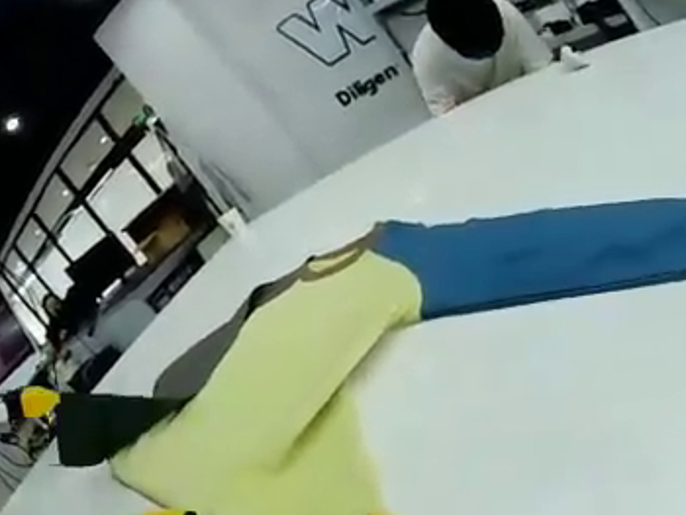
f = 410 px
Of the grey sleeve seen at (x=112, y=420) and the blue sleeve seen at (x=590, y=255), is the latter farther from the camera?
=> No
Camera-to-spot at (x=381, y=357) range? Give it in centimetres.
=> Approximately 31.4 cm
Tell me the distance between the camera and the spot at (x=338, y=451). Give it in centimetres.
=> Approximately 23.3 cm
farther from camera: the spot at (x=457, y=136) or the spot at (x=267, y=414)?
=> The spot at (x=457, y=136)
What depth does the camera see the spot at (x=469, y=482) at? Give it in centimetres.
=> Approximately 17.7 cm
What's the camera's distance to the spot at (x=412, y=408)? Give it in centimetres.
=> Approximately 24.6 cm
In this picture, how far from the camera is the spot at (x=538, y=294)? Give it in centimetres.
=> Approximately 26.8 cm
